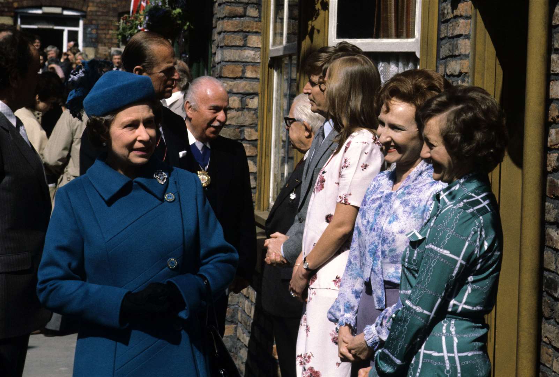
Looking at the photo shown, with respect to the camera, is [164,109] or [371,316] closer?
[371,316]

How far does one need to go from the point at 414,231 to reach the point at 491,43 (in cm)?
139

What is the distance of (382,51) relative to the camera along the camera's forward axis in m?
4.61

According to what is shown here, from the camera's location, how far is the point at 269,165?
6598 millimetres

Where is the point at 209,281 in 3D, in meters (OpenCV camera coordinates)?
(-0.26, 0.34, 2.87)

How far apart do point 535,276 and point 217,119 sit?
2373mm

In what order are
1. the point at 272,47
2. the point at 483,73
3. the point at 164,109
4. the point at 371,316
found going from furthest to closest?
the point at 272,47
the point at 164,109
the point at 483,73
the point at 371,316

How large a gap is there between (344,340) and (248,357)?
342cm

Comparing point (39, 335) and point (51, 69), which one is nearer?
point (39, 335)

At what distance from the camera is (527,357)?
3102 mm

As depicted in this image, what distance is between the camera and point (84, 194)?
9.36ft

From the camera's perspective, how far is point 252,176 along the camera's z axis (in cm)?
687

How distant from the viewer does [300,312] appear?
4430mm

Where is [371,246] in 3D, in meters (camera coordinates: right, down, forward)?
(0.36, 0.23, 3.06)

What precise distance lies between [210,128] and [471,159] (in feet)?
8.18

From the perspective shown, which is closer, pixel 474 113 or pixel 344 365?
pixel 474 113

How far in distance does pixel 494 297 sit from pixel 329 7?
9.64 ft

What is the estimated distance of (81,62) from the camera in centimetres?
378

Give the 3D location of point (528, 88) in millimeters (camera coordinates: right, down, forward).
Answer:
(970, -389, 3072)

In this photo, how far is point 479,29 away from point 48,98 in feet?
22.4

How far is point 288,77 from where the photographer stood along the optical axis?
6082mm

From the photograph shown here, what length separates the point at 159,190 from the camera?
2.90m

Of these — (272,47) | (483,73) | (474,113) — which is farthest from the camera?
(272,47)
